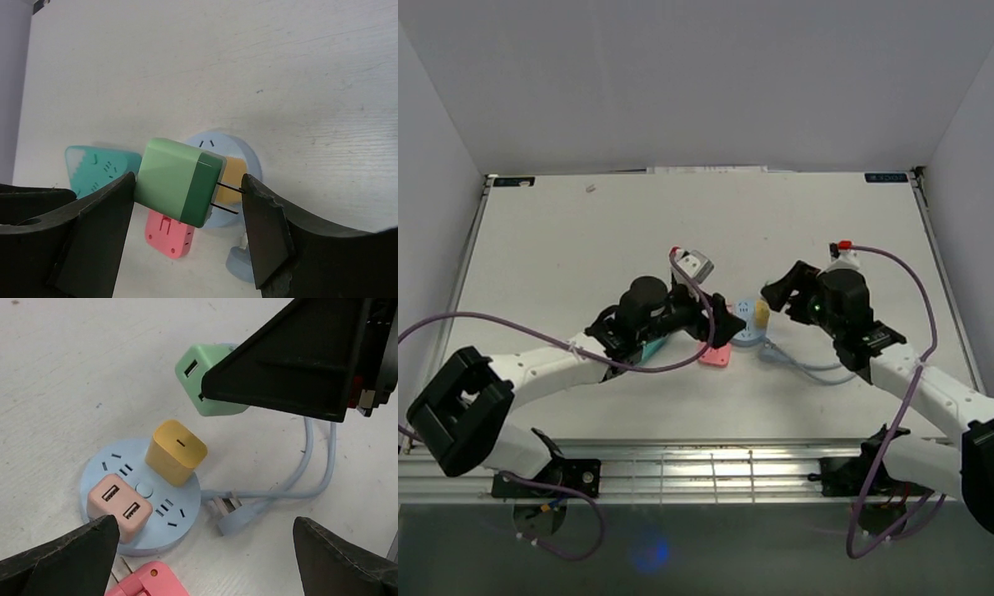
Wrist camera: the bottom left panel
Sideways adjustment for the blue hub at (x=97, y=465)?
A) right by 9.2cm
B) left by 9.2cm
B) left by 9.2cm

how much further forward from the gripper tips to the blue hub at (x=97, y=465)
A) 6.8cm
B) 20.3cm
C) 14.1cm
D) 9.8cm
D) 9.8cm

